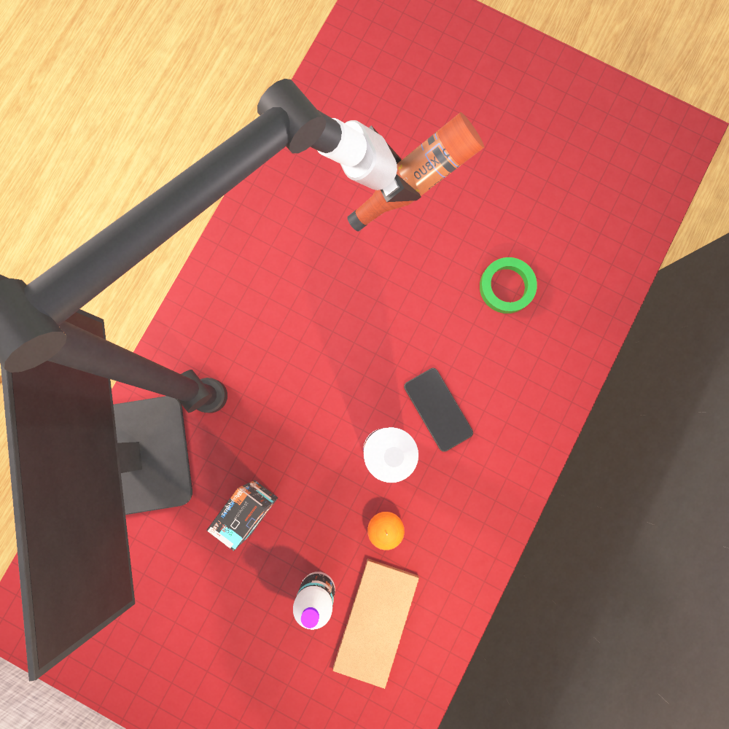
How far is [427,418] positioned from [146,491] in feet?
1.889

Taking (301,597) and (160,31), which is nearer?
(301,597)

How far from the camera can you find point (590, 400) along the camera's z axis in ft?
3.896

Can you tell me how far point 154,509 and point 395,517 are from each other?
1.555ft

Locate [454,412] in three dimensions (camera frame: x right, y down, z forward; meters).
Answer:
(0.181, 0.098, 1.174)

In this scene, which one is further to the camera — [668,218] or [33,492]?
[668,218]

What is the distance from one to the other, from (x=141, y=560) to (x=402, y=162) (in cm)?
89.1

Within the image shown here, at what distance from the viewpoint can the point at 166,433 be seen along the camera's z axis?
116.4 cm

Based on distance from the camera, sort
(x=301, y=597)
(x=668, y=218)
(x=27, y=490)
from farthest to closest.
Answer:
(x=668, y=218), (x=301, y=597), (x=27, y=490)

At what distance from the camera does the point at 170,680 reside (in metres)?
1.120

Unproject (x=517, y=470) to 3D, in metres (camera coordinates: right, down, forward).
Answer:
(0.306, 0.213, 1.170)

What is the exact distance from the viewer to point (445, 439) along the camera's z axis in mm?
1168

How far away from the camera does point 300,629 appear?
44.60 inches

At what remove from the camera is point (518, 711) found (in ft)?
4.605

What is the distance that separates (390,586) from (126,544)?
0.489 metres

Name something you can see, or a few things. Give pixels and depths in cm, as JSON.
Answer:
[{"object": "phone", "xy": [438, 410], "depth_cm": 117.5}, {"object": "box", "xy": [375, 623], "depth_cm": 111.5}]

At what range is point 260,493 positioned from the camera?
108.7 cm

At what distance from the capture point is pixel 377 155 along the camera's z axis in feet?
2.445
